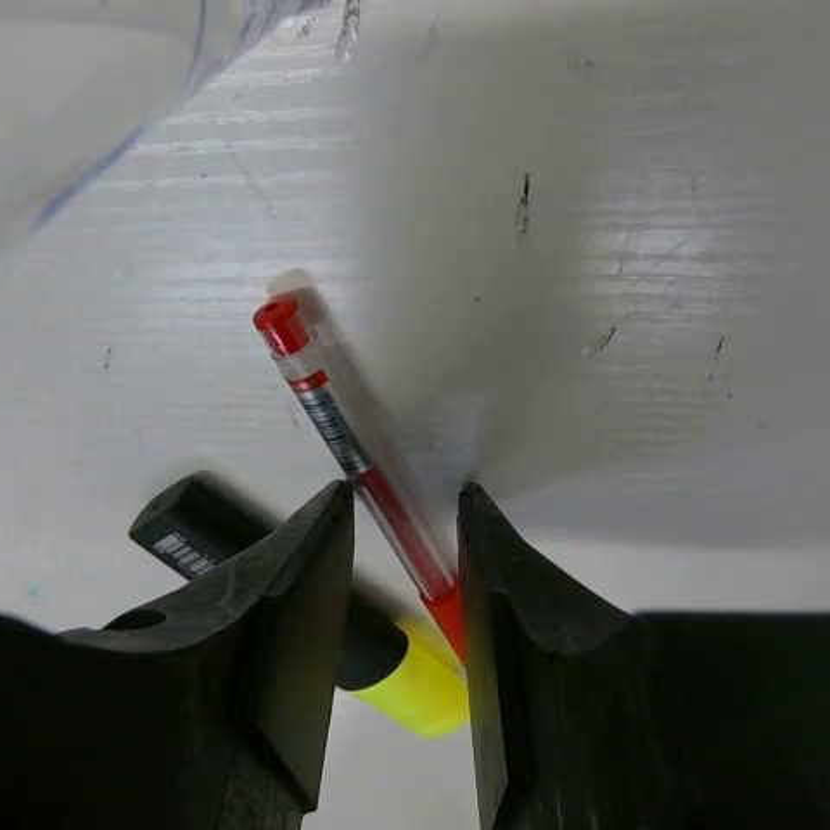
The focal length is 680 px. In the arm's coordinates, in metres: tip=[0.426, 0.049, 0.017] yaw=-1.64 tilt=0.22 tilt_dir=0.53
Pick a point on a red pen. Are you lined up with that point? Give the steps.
Red pen: at (386, 491)
Going straight down, the gripper lands at: (403, 496)
Error right in the image ≈ -0.004 m
Error up in the image ≈ 0.002 m
Image right, in the arm's axes = (cos(yaw), sin(yaw)) = (cos(-1.64), sin(-1.64)) = (-0.069, -0.998)
Image up, in the arm's axes = (-sin(yaw), cos(yaw)) = (0.998, -0.069)
Move = error right × image right + error up × image up = -0.004 × (-0.069, -0.998) + 0.002 × (0.998, -0.069) = (0.002, 0.004) m
Goal = tip + move = (0.426, 0.049) + (0.002, 0.004) = (0.428, 0.053) m
Length of the move = √(0.002² + 0.004²) = 0.004 m
Lined up (within 0.02 m)? 0.004 < 0.02, so yes
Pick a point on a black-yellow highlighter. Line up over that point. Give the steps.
Black-yellow highlighter: at (398, 664)
Going straight down, the gripper lands at: (403, 496)
Error right in the image ≈ -0.001 m
Error up in the image ≈ -0.055 m
Image right, in the arm's axes = (cos(yaw), sin(yaw)) = (cos(-1.64), sin(-1.64)) = (-0.069, -0.998)
Image up, in the arm's axes = (-sin(yaw), cos(yaw)) = (0.998, -0.069)
Move = error right × image right + error up × image up = -0.001 × (-0.069, -0.998) + (-0.055) × (0.998, -0.069) = (-0.055, 0.005) m
Goal = tip + move = (0.426, 0.049) + (-0.055, 0.005) = (0.371, 0.054) m
Length of the move = √((-0.055)² + 0.005²) = 0.055 m
Already lined up (within 0.02 m)? 0.055 ≥ 0.02, so no
